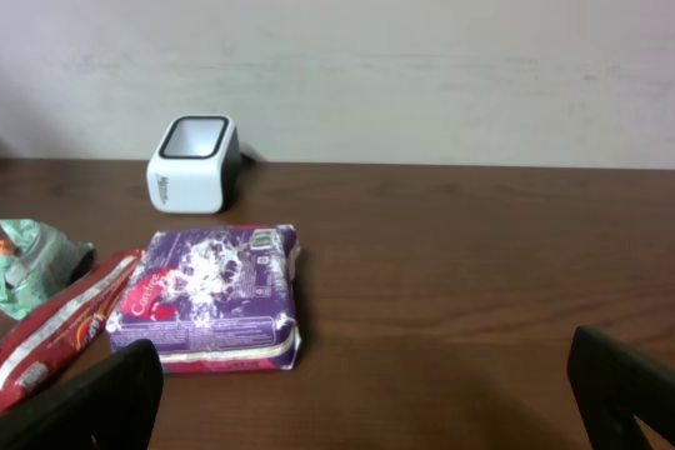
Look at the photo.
With x right, y down, z forward as the camera axes, give the position of the red snack bar relative to the gripper's fingertips in centimeters.
(-22.1, 4.7, 19.5)
camera frame (x right, y down, z forward): where is the teal packet relative to the fingertip point, in centimeters?
(-26.1, 0.6, 22.7)
